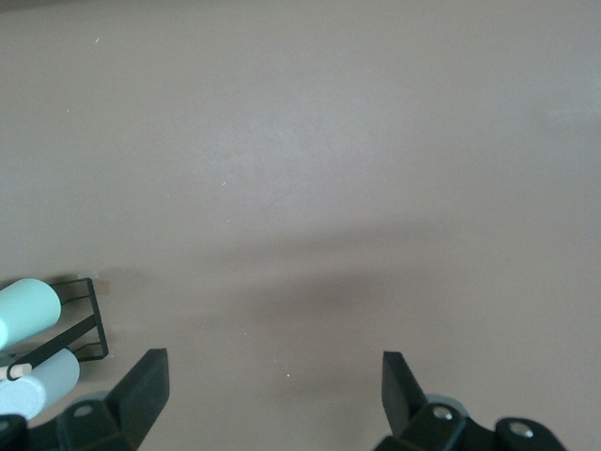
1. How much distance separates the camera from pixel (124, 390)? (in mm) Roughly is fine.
117
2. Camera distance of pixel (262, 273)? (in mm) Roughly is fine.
575
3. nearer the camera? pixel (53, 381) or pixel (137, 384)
pixel (137, 384)
